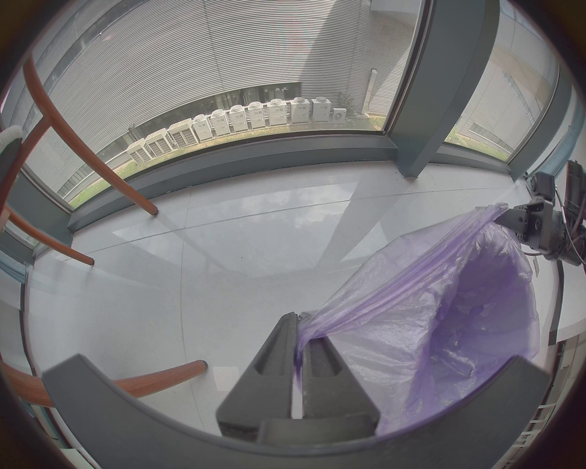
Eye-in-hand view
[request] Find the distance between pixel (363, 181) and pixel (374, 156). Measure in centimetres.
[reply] 11.1 centimeters.
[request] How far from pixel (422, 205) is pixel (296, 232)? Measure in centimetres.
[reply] 37.4 centimeters.
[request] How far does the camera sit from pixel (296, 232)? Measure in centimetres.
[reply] 34.4 centimeters.
